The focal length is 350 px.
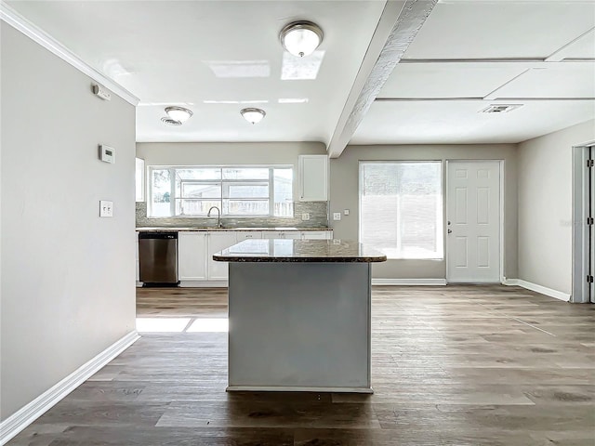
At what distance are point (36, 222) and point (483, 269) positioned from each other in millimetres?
5882

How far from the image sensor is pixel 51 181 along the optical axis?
2094 mm

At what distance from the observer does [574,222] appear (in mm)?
4480

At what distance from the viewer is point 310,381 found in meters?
2.18

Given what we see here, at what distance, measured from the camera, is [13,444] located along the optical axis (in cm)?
169

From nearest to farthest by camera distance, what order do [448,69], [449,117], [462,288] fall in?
[448,69] → [449,117] → [462,288]

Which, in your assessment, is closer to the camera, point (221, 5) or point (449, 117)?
point (221, 5)

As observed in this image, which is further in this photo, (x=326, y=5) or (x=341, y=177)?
(x=341, y=177)

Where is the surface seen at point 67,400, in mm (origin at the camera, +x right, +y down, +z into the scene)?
(-1388, 1069, 2096)

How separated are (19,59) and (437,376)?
10.3ft

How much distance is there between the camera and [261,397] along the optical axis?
83.1 inches

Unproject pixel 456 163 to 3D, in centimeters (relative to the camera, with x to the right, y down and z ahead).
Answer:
(259, -96, 564)

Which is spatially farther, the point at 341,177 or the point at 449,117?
the point at 341,177

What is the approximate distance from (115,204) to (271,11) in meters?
1.89

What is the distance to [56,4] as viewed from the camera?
2.02m

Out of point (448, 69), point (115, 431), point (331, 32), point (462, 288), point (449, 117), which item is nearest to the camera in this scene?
point (115, 431)

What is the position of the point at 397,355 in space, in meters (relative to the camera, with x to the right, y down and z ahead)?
(0.79, 1.05, 2.74)

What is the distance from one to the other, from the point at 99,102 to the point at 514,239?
589cm

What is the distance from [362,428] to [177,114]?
3.58m

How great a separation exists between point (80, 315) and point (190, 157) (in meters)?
3.90

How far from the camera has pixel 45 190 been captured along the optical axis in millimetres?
2035

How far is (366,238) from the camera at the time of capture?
18.5ft

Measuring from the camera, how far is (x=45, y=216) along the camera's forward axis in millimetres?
2041
